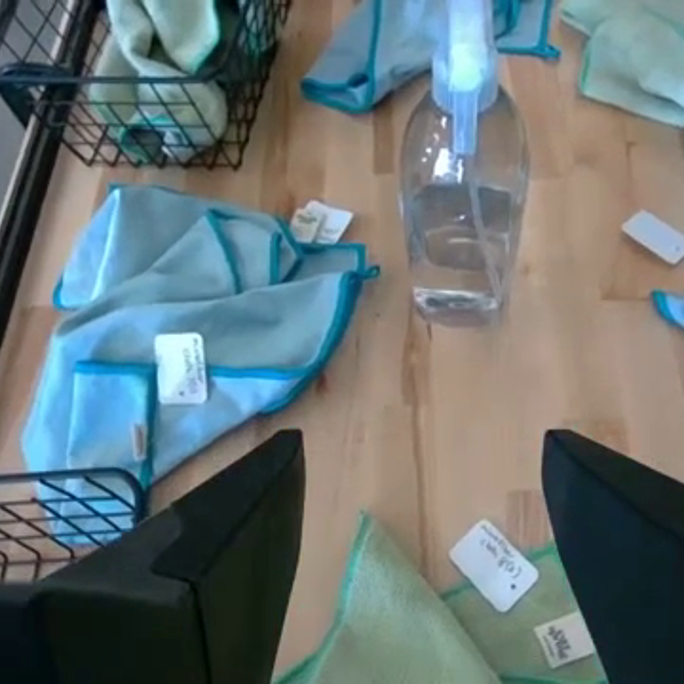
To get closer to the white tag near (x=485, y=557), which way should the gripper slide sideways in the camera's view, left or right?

right

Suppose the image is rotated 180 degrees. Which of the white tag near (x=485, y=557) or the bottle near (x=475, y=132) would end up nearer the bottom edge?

the bottle

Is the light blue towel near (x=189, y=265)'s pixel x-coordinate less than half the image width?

yes

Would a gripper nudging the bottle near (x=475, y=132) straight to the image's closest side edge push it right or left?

right

